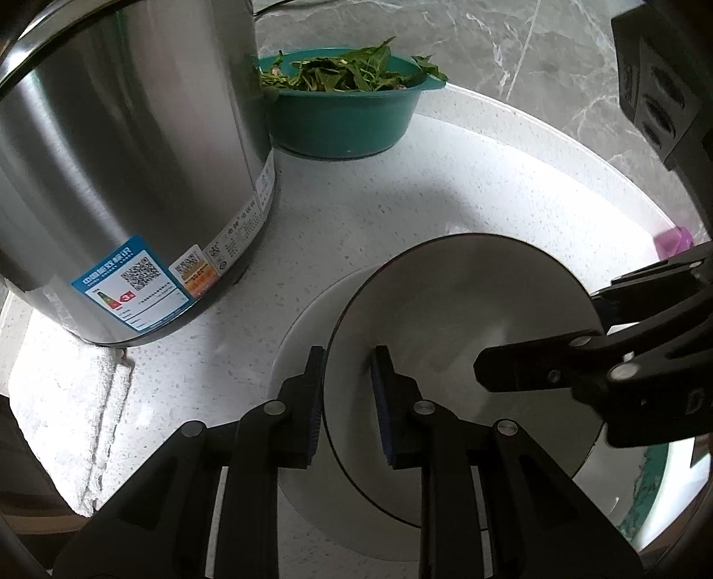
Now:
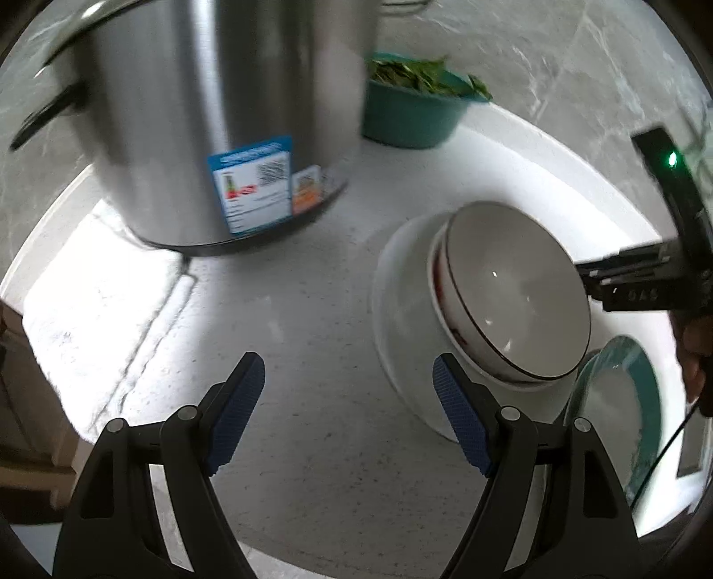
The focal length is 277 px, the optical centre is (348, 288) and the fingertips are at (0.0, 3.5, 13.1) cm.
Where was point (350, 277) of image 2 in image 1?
[277, 349]
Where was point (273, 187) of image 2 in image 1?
[152, 286]
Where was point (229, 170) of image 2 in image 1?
[96, 288]
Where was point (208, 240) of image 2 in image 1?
[124, 338]
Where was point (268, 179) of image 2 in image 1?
[142, 281]
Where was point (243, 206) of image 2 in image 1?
[131, 311]
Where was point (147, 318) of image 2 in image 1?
[97, 413]
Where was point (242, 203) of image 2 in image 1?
[128, 308]
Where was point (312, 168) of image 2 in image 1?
[191, 250]
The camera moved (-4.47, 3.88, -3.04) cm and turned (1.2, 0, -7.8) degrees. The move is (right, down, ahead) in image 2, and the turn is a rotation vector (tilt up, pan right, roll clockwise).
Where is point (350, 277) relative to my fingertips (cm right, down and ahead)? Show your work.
Match in image 1: (277, 349)
Lens distortion: small
With the camera's turn undone = (277, 349) rotated by (-1.2, 0, 7.8) degrees = (269, 345)
Disparity in x = 269 - 350 = -81 px
Pixels from centre = 269 - 348 = -79 px
Depth = (focal length * move right - pixels from centre * move ahead) / disparity = (277 * (-4.47) - (-79) * (-3.04)) / (-81) = (-1238.19 - 240.16) / (-81) = -1478.35 / (-81) = 18.3 cm
Right of the camera = (x - centre x) * depth / focal length = (350 - 348) * 18.3 / 277 = 0.1 cm
Down from the camera = (y - centre y) * depth / focal length = (277 - 288) * 18.3 / 277 = -0.7 cm
Offset = (right, down, depth) - fingertips = (0.1, -0.7, 18.3) - (0.0, 3.5, 13.1) = (0.1, -4.2, 5.2) cm
Between the fingers? no
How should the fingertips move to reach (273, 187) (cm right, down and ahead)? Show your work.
Match in image 1: (152, 286)
Lens distortion: too large to triangulate
Estimated depth: about 13.7 cm
Right of the camera: about -4.0 cm
Down from the camera: about -5.4 cm
Offset = (right, down, depth) - fingertips = (-4.0, -5.4, 13.7) - (0.0, 3.5, 13.1) = (-4.0, -8.9, 0.6) cm
Between the fingers? no
